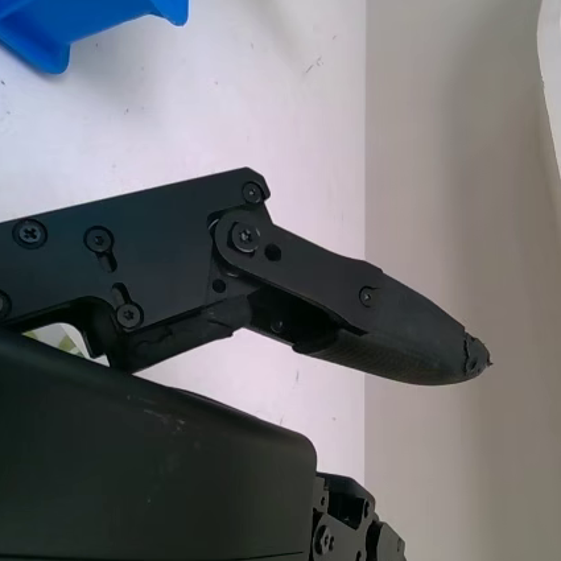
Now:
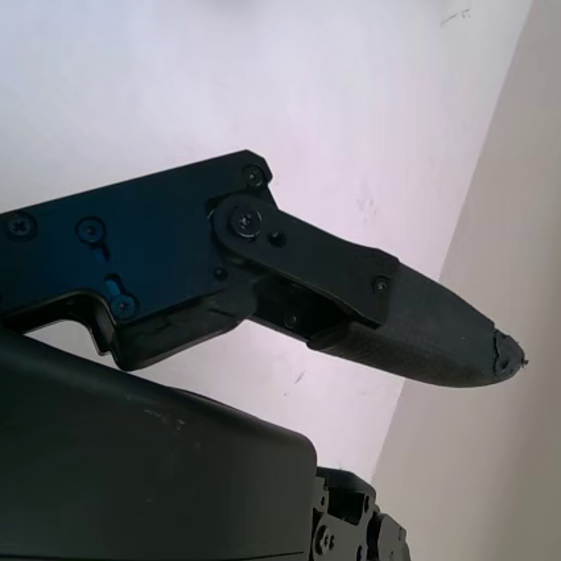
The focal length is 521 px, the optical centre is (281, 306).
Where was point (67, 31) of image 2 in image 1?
[21, 194]
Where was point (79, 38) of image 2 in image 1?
[32, 198]
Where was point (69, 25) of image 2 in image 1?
[21, 190]
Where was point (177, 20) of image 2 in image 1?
[105, 158]
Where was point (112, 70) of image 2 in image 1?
hidden
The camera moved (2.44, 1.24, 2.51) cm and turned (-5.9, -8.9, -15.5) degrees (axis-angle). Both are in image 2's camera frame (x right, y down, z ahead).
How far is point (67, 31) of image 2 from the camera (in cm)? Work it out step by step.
Match in image 1: (21, 194)
Lens distortion: small
Corrected for the turn = (21, 194) rotated by (5.9, 8.9, 15.5) degrees = (152, 91)
Parallax in x = 152 - 67 = 85 px
Pixels from centre = 152 - 281 = -129 px
Depth = (focal length · move right - pixels from centre · move ahead) / parallax = (521 · 2.44 - (-129) · 2.51) / 85 = (1271.24 - (-323.79)) / 85 = 1595.03 / 85 = 18.8 cm
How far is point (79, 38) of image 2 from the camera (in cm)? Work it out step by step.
Match in image 1: (32, 198)
Lens distortion: small
Corrected for the turn = (32, 198) rotated by (5.9, 8.9, 15.5) degrees = (161, 97)
Parallax in x = 161 - 79 = 82 px
Pixels from centre = 161 - 281 = -120 px
Depth = (focal length · move right - pixels from centre · move ahead) / parallax = (521 · 2.44 - (-120) · 2.51) / 82 = (1271.24 - (-301.2)) / 82 = 1572.44 / 82 = 19.2 cm
